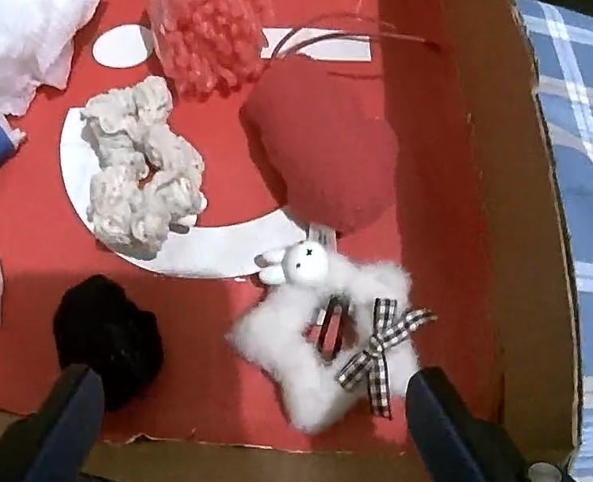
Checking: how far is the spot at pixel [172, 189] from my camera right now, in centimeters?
Approximately 14.9 cm.
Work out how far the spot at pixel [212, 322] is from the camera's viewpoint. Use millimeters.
Somewhere near 165 mm.
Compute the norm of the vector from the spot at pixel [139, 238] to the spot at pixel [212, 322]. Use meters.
The distance is about 0.040 m.
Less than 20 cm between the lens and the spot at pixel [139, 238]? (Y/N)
Y
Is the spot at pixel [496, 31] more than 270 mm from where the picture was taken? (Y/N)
N
